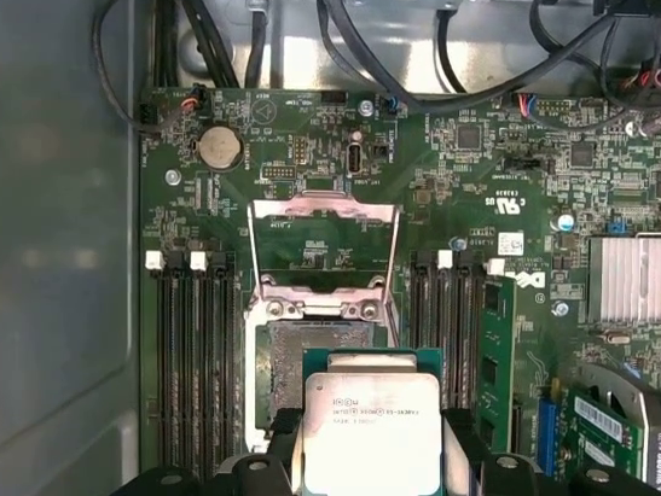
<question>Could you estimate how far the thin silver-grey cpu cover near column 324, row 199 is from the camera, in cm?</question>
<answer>The depth is 23.3 cm.</answer>
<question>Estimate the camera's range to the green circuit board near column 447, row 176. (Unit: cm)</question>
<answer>23.7 cm, roughly.</answer>
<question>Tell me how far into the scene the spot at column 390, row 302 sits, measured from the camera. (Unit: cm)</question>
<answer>23.6 cm, roughly.</answer>
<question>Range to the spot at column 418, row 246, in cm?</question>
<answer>It's about 23.8 cm away.</answer>
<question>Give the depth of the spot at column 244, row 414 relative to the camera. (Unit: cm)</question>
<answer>Maybe 24.1 cm.</answer>
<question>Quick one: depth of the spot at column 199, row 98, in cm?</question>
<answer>Roughly 22.0 cm.</answer>
